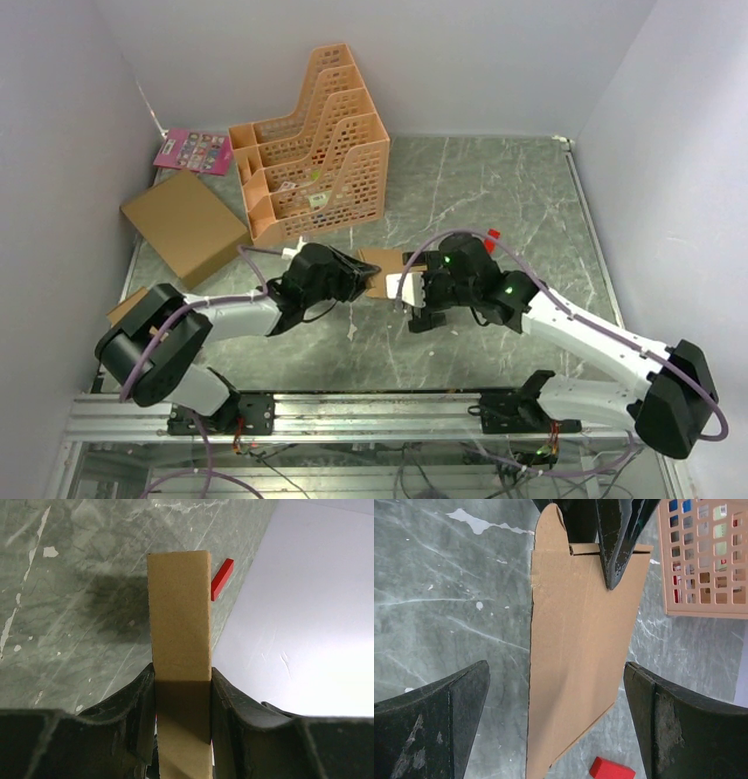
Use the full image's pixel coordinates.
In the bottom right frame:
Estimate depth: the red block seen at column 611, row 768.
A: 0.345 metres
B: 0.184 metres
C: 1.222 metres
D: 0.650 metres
A
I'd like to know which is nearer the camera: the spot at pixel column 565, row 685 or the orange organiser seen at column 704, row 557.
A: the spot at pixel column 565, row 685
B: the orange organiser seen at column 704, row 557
A
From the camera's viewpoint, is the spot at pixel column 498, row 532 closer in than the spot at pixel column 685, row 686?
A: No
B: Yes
B
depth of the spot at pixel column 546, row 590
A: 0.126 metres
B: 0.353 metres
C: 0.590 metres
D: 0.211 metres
A
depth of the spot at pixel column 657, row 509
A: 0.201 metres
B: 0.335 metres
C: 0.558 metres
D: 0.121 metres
B
